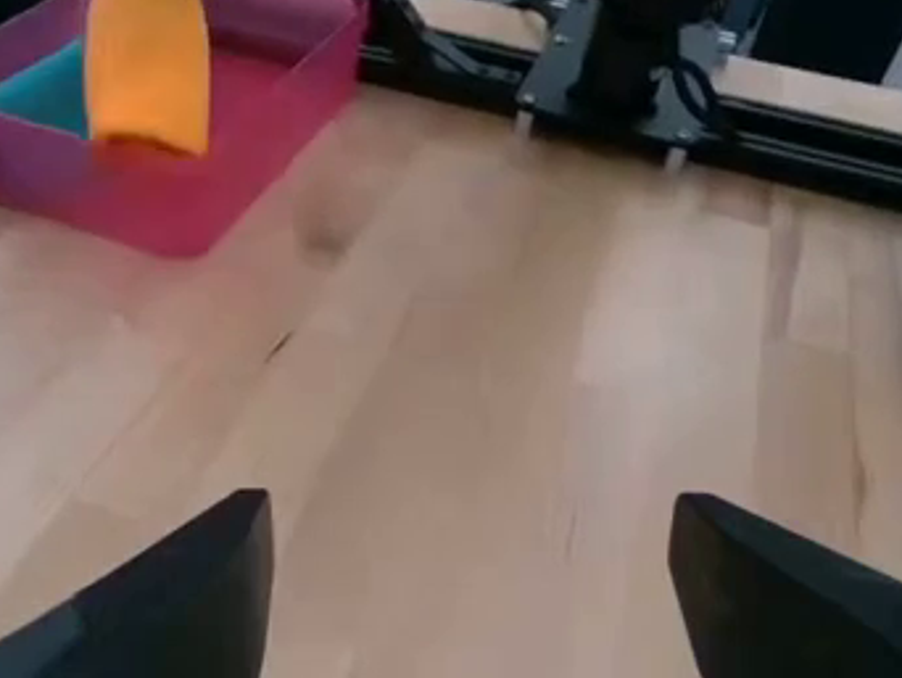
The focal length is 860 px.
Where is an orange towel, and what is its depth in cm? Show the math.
Position in the image: (146, 22)
Endpoints: (87, 26), (207, 41)
Apparent size = sqrt((207 - 87)^2 + (41 - 26)^2) = 121 px
Physical size ≈ 6.0 cm
Distance = focal length * physical size / apparent size = 860 * 6.0 / 121 = 42.6 cm
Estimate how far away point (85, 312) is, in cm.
46.2
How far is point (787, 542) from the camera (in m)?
0.089
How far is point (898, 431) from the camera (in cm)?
44.2
